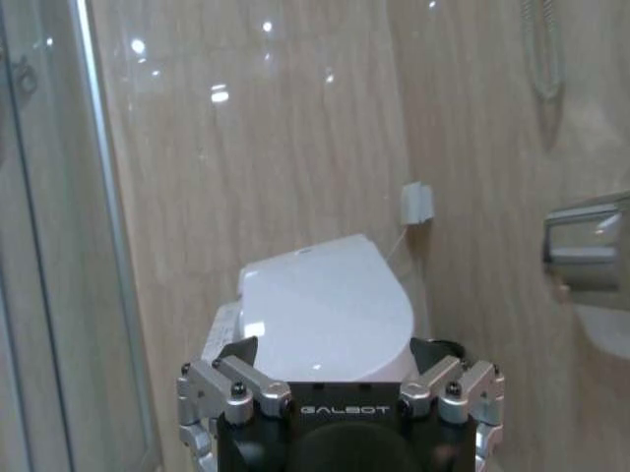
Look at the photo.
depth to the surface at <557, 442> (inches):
28.2
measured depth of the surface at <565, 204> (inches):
24.4
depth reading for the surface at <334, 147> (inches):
47.7
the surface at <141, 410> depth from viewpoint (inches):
42.4
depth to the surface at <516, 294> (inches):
30.6
